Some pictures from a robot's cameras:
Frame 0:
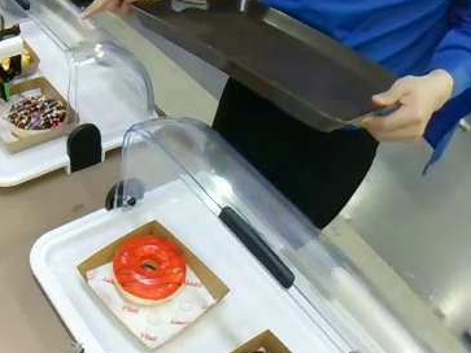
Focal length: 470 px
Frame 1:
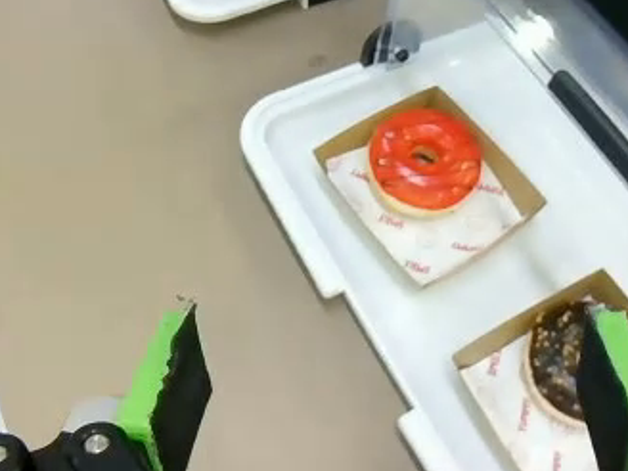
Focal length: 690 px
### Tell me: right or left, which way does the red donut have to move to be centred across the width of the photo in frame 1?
Left.

